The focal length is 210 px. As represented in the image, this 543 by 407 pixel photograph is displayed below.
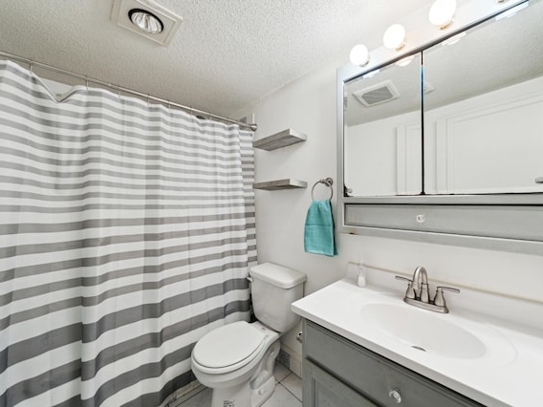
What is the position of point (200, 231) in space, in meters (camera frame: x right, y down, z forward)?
(-0.50, 0.20, 1.55)

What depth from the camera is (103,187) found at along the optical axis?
1198 mm

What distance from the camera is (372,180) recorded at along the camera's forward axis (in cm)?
107

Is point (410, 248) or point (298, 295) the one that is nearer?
point (410, 248)

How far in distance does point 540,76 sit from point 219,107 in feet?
6.63

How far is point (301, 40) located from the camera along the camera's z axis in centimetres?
118

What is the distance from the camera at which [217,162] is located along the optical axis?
1664 mm

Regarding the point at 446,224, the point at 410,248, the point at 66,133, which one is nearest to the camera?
the point at 446,224

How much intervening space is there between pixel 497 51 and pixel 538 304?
94 centimetres

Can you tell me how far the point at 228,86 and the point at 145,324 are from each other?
173 centimetres

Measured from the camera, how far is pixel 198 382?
153 centimetres

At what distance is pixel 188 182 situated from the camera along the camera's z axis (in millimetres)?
1525

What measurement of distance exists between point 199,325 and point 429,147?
1.73 metres

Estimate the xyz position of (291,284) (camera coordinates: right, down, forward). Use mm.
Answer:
(134, 519, 1349)

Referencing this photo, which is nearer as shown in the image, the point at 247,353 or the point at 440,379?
the point at 440,379

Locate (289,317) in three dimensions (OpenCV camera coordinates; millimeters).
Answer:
(124, 746, 1370)

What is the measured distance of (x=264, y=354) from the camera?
4.38 feet

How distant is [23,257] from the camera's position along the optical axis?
103 centimetres

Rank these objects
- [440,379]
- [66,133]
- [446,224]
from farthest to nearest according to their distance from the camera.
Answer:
1. [66,133]
2. [446,224]
3. [440,379]

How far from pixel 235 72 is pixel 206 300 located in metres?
1.62

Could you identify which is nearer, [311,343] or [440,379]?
[440,379]

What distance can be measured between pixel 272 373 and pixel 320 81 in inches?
79.9

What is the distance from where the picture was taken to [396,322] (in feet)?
2.94
